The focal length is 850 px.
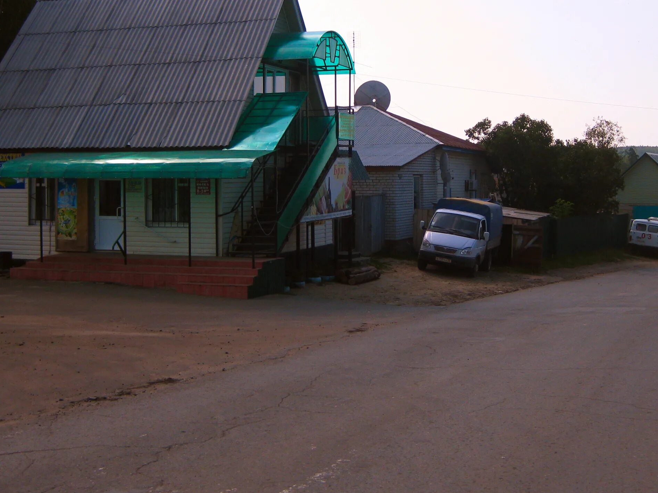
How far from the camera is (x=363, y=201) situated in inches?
1089

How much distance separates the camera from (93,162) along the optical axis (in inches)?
770

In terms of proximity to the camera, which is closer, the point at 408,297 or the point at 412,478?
the point at 412,478

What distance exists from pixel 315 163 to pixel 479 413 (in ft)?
46.0

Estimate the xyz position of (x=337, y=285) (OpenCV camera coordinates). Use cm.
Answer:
(23, 96, 2118)

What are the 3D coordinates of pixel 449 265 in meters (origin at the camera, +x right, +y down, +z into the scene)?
(3.60, 0.55, 25.14)

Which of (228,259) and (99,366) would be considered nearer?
(99,366)

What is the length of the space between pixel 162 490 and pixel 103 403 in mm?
3116

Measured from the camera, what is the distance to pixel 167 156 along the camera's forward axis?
19.9 metres

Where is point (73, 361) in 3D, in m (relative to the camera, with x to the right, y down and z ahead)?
(-3.24, 1.45, 11.08)

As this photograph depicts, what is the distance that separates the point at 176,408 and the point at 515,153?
30184 mm

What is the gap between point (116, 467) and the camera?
6684 millimetres

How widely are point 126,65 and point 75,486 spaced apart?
1795cm

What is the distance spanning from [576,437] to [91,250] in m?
16.4

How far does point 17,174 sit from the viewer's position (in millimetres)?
19752

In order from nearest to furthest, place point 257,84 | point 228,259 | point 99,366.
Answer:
1. point 99,366
2. point 228,259
3. point 257,84

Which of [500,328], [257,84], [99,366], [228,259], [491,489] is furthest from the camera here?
[257,84]

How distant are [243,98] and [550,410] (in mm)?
13778

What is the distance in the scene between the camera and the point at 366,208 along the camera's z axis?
27813 millimetres

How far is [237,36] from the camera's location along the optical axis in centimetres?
2179

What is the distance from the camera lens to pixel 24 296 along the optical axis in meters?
17.8

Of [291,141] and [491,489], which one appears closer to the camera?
[491,489]

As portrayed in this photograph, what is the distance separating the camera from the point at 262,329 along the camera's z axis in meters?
14.2
